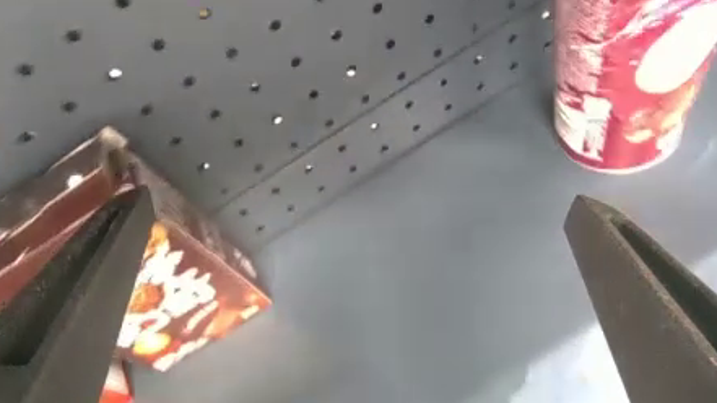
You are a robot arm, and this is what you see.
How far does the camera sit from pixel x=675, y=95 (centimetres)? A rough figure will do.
Looks like 28 cm.
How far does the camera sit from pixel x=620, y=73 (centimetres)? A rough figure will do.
Looks like 26 cm.
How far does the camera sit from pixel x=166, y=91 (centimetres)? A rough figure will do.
Looks like 26 cm.
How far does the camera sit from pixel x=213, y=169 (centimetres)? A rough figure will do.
Looks like 30 cm.
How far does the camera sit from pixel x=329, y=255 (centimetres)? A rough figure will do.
Looks like 35 cm.
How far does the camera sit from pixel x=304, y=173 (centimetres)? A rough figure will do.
Looks like 34 cm.
